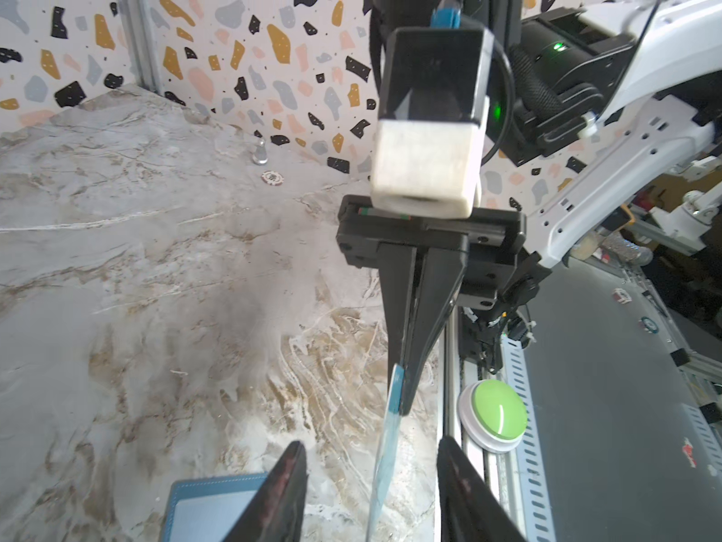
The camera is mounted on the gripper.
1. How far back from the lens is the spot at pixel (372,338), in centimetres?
I'd say 43.1 cm.
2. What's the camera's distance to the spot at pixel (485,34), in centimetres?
9.0 cm or so.
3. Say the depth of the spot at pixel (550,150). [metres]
Close to 0.211 m.
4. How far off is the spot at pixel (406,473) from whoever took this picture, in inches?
Depth: 13.0 in.
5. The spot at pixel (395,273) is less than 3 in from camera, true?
no
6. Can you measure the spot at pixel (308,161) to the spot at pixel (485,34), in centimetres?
Approximately 60.8 cm.
